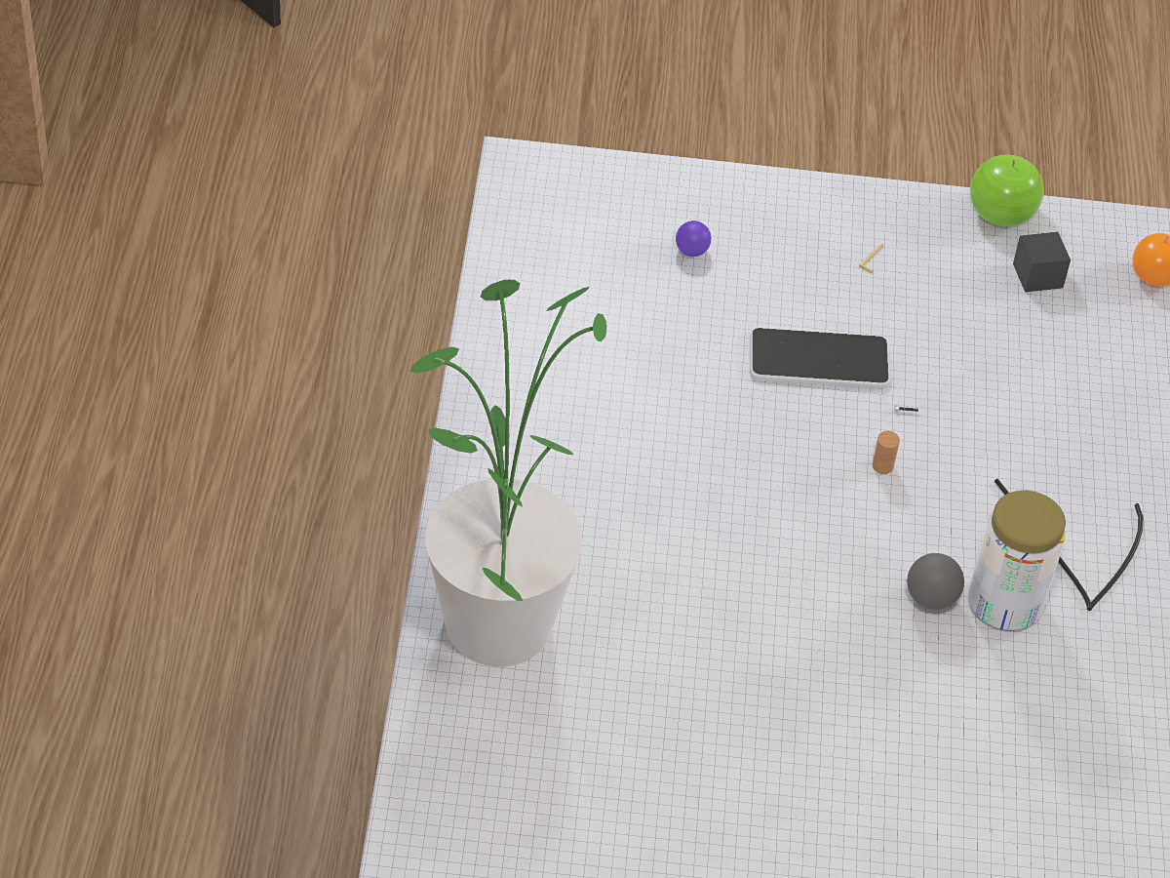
### How far does the camera sit from the block at pixel x=1041, y=261?
2.98 m.

### Distance of the ball at pixel x=935, y=581 from the lens?
2.67 m.

### What's farther from the viewpoint: the phone at pixel x=819, y=358 or pixel x=440, y=58?
Pixel x=440, y=58.

### How far does pixel x=997, y=626 lie from the point of view of this shot?
2.69 m.

### Compared with pixel x=499, y=729, is pixel x=216, y=352 farther from the camera?
Yes.

